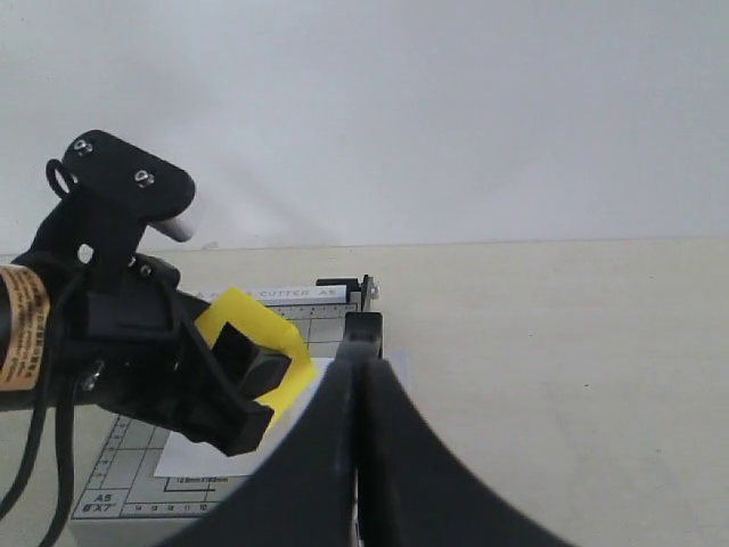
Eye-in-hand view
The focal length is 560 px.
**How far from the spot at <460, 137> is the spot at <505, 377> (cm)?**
24.4cm.

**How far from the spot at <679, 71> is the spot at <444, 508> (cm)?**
57.3cm.

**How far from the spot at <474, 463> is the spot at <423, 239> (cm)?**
29.2cm.

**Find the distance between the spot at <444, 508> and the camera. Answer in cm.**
6.8cm.

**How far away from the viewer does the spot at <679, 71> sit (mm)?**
526mm.

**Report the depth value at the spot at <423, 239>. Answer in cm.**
64.8cm.

